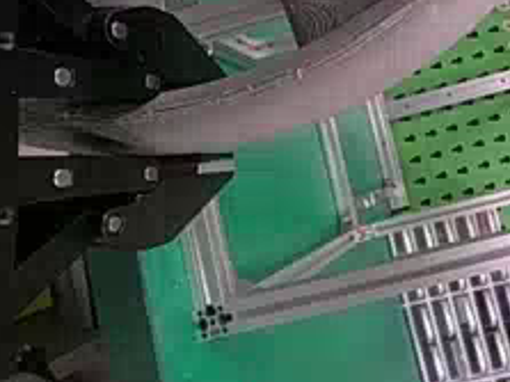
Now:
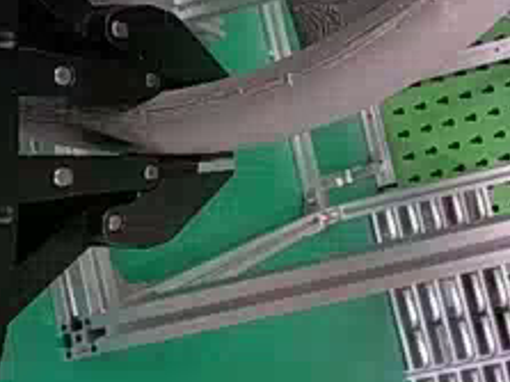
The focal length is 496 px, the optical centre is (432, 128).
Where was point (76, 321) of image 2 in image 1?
[210, 308]
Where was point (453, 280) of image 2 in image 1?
[467, 296]
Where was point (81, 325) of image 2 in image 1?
[214, 311]
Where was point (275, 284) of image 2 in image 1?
[377, 274]
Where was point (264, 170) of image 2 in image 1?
[310, 191]
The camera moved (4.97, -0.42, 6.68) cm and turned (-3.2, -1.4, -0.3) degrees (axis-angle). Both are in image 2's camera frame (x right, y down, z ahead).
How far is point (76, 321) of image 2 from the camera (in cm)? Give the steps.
Match in image 1: (210, 308)
Lens distortion: too large to triangulate
Depth by eye ≈ 24.9 cm
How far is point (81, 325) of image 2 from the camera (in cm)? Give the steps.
Match in image 1: (214, 311)
Lens distortion: too large to triangulate
Depth by eye ≈ 25.0 cm
